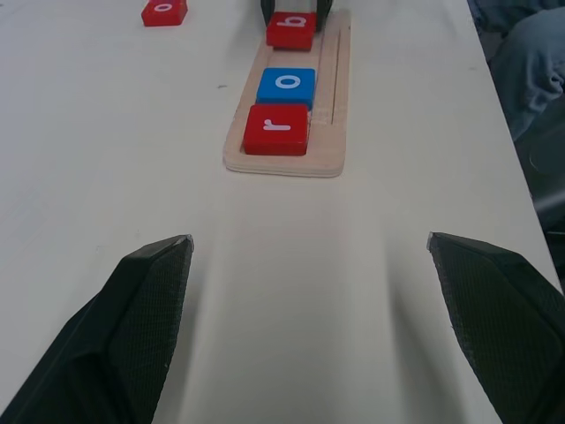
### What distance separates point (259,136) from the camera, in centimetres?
approx. 16.8 cm

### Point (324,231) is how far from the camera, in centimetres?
approx. 14.6 cm

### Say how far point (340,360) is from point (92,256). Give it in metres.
approx. 0.108 m

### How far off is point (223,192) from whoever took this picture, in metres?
approx. 0.163 m

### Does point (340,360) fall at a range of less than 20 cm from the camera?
yes

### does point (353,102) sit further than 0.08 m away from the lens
yes

